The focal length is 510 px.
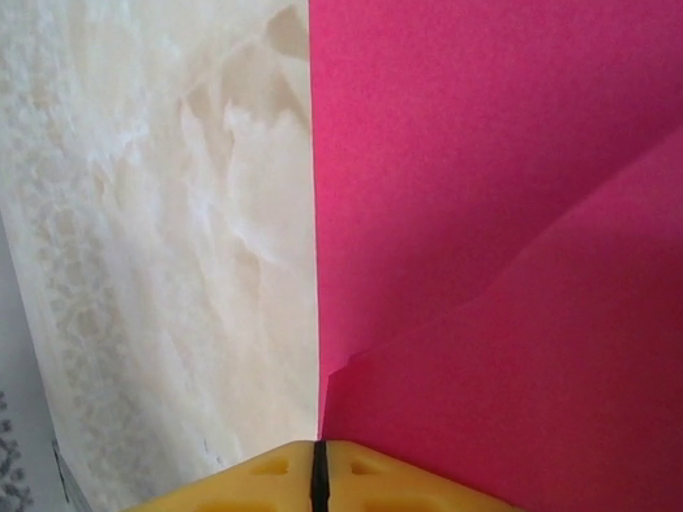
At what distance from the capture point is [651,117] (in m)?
0.050

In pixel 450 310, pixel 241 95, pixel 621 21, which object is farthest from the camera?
pixel 241 95

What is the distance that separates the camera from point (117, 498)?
30.6cm

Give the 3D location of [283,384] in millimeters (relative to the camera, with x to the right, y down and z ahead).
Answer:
(-13, 28, 110)

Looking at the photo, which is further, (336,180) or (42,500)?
(42,500)

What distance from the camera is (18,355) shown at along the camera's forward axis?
0.542m

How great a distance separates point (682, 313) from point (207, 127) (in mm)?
95

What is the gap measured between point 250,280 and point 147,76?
0.064 metres

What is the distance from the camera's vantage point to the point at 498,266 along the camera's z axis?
0.211 ft

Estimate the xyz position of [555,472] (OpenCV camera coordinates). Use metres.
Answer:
(0.026, 0.026, 0.062)

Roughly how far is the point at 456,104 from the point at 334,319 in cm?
4.1

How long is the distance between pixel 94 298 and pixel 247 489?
19.6 centimetres

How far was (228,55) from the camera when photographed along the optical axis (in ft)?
0.328

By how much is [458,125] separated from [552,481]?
0.045m

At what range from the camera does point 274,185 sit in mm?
97

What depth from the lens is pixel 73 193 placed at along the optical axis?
22.6cm

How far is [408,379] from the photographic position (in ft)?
0.248

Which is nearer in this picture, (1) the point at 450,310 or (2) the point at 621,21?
(2) the point at 621,21

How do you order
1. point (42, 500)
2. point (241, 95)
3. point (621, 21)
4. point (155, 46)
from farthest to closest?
1. point (42, 500)
2. point (155, 46)
3. point (241, 95)
4. point (621, 21)

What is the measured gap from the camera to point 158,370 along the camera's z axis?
18.2cm

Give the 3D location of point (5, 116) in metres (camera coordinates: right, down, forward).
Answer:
(-0.223, -0.093, 0.332)

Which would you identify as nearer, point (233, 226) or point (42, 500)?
point (233, 226)
